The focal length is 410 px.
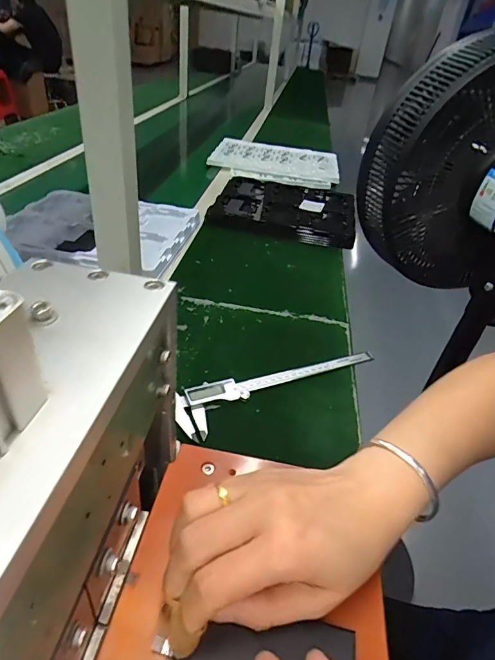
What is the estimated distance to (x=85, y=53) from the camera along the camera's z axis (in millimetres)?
371

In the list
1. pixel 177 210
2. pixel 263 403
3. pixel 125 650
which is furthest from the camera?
pixel 177 210

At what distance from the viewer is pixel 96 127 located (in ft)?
1.337

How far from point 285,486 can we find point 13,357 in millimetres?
148

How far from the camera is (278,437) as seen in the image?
45.4 centimetres

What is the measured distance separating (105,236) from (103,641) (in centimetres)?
39.5

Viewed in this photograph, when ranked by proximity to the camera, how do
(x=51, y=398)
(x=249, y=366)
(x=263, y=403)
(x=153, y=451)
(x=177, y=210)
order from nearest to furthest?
(x=51, y=398), (x=153, y=451), (x=263, y=403), (x=249, y=366), (x=177, y=210)

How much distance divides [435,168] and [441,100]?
15.3cm

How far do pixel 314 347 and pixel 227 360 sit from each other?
133mm

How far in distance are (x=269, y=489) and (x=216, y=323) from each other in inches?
15.59

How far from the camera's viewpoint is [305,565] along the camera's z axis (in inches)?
7.50

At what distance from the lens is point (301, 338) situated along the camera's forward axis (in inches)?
23.60

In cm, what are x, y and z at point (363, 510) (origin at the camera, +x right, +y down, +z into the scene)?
(6.2, 9.7, 22.2)

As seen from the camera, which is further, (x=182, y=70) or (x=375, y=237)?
(x=182, y=70)

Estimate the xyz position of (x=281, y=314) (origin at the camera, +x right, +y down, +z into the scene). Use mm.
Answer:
(53, -24, 638)

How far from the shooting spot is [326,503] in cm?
21.7

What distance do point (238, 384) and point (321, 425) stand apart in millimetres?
107

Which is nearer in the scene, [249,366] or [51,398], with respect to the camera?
[51,398]

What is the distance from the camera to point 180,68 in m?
2.155

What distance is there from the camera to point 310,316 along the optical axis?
2.083 feet

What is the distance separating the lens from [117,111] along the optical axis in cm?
39.8

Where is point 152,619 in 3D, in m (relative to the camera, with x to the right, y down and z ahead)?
(-0.048, 0.146, 0.209)

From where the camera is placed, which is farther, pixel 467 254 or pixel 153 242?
pixel 153 242
